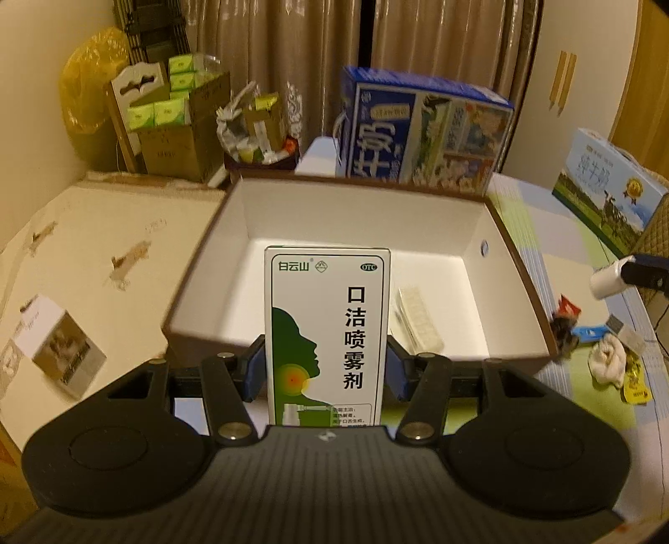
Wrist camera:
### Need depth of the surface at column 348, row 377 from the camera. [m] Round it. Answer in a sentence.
It's 0.13 metres away.

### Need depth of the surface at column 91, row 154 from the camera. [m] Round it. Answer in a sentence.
It's 1.13 metres away.

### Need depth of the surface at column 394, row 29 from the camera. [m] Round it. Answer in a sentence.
It's 1.13 metres away.

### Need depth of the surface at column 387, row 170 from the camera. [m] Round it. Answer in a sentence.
It's 0.49 metres away.

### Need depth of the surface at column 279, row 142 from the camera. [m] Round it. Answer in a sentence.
It's 1.14 metres away.

